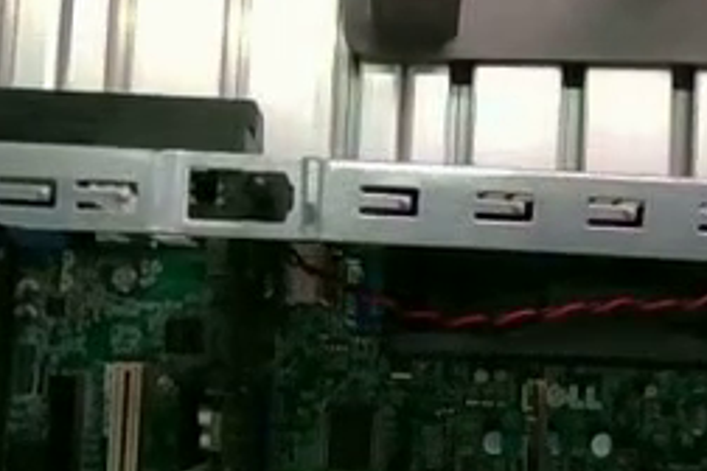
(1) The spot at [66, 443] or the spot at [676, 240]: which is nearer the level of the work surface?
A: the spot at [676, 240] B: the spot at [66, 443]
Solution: B
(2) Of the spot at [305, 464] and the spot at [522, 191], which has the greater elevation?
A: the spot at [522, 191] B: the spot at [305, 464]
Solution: A
